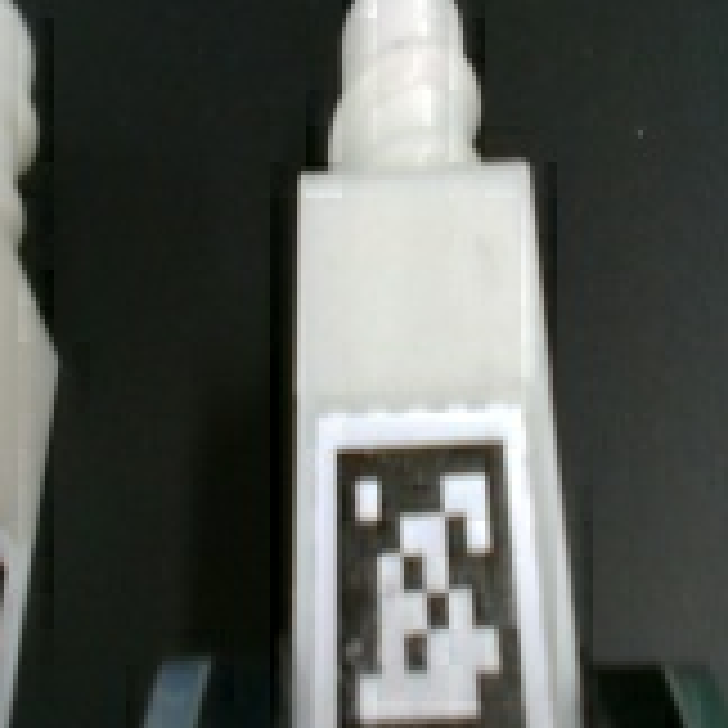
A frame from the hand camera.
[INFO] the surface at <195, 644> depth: 106mm
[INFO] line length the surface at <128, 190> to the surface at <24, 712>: 52mm
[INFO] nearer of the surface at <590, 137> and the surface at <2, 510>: the surface at <2, 510>
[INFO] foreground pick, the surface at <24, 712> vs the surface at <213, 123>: the surface at <24, 712>
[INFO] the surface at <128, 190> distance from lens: 127mm
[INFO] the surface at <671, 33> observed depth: 142mm
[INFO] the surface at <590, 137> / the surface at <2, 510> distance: 106mm
